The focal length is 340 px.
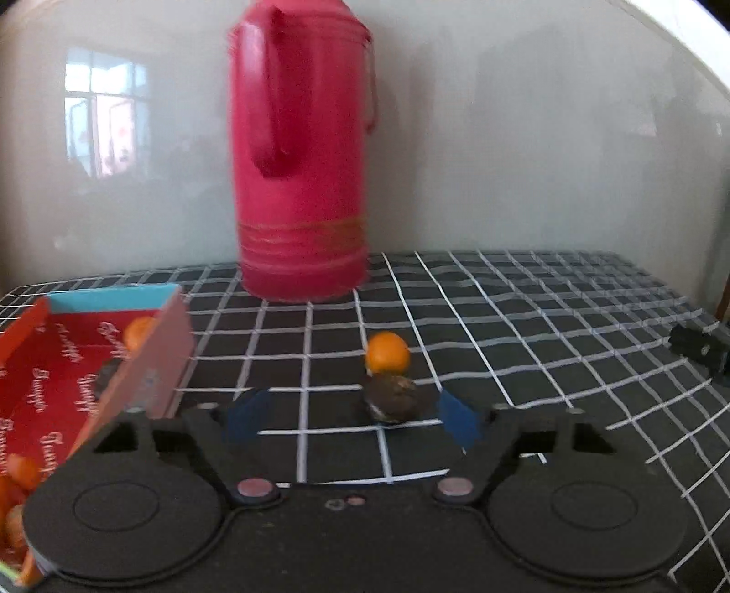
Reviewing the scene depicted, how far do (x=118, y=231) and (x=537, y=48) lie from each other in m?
0.720

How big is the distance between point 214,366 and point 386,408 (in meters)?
0.144

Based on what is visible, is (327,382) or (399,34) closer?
(327,382)

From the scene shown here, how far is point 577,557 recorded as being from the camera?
3.4 centimetres

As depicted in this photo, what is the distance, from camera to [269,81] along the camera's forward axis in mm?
219

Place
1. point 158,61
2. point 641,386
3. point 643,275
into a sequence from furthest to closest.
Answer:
point 643,275
point 158,61
point 641,386

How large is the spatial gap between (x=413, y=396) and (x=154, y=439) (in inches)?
5.99

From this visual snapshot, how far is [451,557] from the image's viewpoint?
0.136 ft

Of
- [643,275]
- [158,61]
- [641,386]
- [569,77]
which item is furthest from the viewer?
[643,275]

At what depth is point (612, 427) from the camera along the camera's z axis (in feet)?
0.593

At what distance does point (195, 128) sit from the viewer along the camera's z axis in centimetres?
38.4

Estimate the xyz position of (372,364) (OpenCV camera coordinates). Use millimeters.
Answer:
(10, 38, 230)

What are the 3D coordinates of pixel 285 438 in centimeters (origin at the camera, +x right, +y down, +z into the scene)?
(-4.3, 7.8, 19.3)

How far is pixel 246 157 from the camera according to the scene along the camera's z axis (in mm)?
287

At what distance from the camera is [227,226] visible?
1.484ft

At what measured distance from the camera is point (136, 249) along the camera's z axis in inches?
17.66

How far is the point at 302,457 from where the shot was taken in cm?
18.1

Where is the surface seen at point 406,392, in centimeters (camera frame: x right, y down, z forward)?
(3.0, 5.0, 19.7)

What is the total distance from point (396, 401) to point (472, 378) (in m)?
0.078

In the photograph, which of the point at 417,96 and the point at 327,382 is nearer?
the point at 327,382

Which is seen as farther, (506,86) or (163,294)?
(506,86)

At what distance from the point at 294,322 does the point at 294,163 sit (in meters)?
0.145

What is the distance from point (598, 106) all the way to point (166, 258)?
0.766 meters
